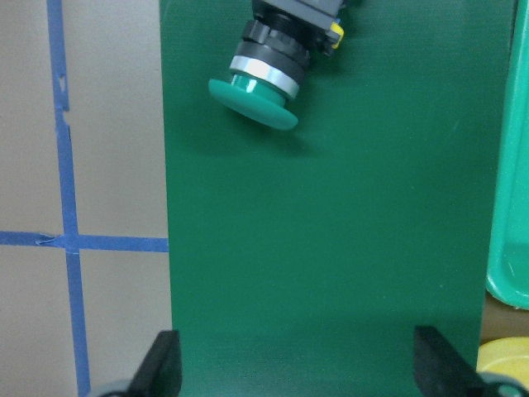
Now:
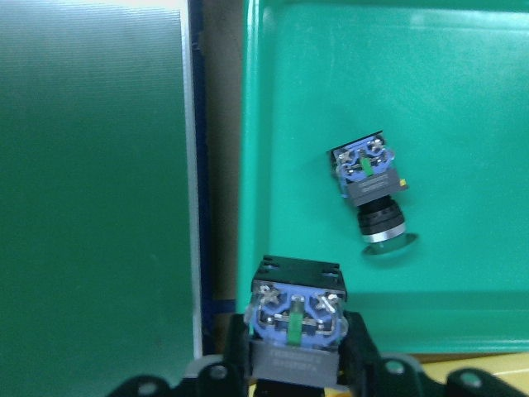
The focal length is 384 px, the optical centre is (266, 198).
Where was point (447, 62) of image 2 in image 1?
out of view
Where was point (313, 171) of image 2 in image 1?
out of view
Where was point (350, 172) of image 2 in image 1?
out of view
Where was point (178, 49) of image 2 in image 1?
out of view
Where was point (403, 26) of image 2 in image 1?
out of view
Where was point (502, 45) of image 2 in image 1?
out of view
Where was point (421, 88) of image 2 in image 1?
out of view
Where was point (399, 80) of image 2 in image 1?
out of view
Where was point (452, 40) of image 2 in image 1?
out of view
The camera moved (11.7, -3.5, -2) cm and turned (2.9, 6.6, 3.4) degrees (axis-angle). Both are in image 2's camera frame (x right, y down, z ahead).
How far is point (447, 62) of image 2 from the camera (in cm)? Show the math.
Same point in image 1: out of view, so can't triangulate
Depth by eye: about 26.1 cm
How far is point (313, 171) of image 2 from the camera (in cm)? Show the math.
Same point in image 1: out of view, so can't triangulate
Depth by eye: about 26.6 cm
